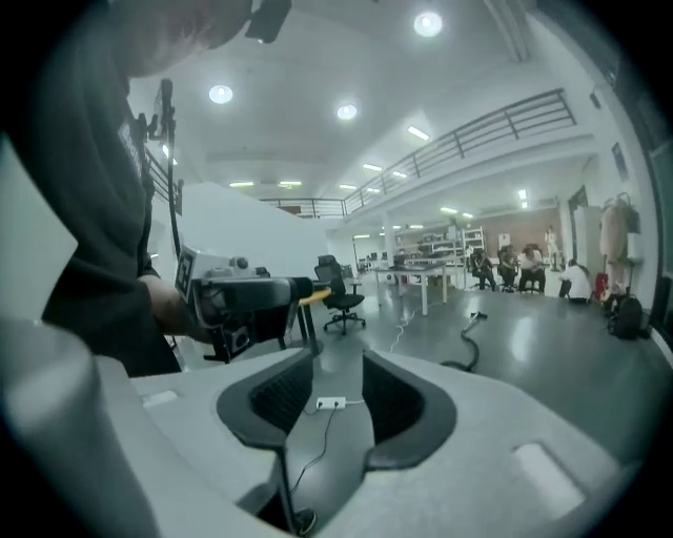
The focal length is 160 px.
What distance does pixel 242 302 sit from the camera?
0.151m

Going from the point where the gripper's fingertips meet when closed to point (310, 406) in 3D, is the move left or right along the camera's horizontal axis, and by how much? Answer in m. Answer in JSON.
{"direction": "left", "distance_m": 0.210}

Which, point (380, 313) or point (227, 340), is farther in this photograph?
point (380, 313)

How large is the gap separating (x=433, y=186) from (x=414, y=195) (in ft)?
2.000

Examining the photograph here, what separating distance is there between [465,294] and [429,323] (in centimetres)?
156.0

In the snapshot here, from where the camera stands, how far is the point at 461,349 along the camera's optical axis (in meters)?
1.316

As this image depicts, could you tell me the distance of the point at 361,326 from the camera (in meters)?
2.371

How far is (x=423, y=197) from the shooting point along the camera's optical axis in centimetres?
359.3

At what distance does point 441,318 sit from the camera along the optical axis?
2092mm

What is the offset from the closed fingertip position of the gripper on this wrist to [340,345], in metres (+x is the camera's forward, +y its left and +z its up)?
(1.804, -0.031, -0.941)

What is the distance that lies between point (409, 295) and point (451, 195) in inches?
111.25

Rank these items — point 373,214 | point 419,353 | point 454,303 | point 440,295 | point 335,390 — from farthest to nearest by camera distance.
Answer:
1. point 373,214
2. point 440,295
3. point 454,303
4. point 419,353
5. point 335,390

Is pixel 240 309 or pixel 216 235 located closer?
pixel 240 309

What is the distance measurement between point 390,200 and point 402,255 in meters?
2.454

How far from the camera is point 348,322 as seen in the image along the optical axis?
2.593 meters

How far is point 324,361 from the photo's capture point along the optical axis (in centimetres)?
160.0

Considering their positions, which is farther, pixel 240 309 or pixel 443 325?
pixel 443 325

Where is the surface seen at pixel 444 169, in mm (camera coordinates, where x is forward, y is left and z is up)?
(2773, -2349, 2188)

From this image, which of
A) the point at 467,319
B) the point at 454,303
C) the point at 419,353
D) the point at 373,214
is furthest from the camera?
the point at 373,214

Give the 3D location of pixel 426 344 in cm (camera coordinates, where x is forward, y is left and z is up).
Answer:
(158.7, -102.0, -88.2)

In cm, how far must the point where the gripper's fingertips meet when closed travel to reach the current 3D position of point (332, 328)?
250.4

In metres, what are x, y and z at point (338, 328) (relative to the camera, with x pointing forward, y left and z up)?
(2.411, 0.004, -0.959)

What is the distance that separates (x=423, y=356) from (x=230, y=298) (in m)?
1.813

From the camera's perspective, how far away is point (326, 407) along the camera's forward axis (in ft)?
3.181

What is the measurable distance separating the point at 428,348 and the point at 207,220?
481.2 cm

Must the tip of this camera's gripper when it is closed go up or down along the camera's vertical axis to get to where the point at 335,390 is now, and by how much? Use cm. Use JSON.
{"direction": "down", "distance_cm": 101.1}

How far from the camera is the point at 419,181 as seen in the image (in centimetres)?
345.8
